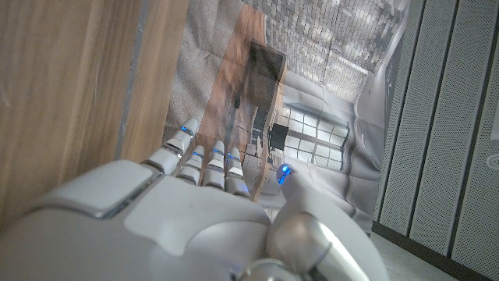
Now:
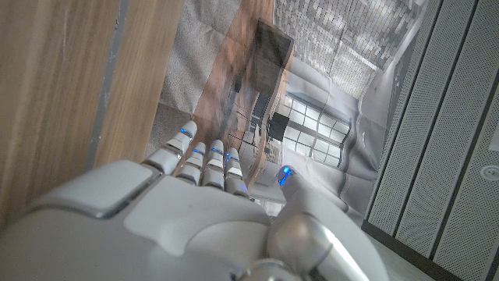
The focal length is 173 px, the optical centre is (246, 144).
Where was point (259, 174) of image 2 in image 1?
[264, 184]
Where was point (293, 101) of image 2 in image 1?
[291, 111]
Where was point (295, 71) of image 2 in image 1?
[289, 83]
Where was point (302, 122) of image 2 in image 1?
[302, 130]
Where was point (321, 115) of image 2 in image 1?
[319, 121]
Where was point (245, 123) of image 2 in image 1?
[246, 137]
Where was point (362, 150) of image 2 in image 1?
[362, 151]
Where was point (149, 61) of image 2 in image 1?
[156, 90]
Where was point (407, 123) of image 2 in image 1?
[406, 121]
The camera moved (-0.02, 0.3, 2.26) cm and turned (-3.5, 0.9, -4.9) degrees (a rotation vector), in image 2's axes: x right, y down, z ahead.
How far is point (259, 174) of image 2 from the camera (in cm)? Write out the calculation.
In image 1: (264, 184)
Lens distortion: small
Corrected for the turn = (264, 184) rotated by (3.5, -0.9, 4.9) degrees = (258, 174)
Disparity in x = 258 - 259 = -1 px, too small to triangulate
Estimated depth ≈ 52.4 cm
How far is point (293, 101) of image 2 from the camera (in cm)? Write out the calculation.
In image 1: (291, 111)
Lens distortion: small
Corrected for the turn = (291, 111) rotated by (3.5, -0.9, 4.9) degrees = (292, 104)
Disparity in y = 104 - 101 = 3 px, too small to triangulate
Estimated depth ≈ 55.5 cm
